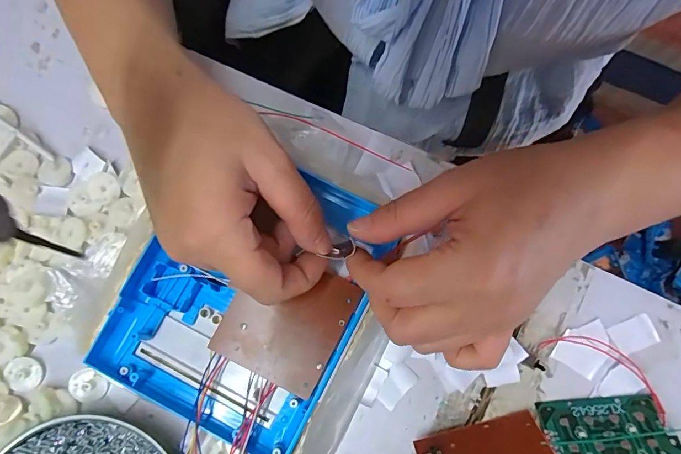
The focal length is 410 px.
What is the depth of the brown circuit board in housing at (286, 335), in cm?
24.6
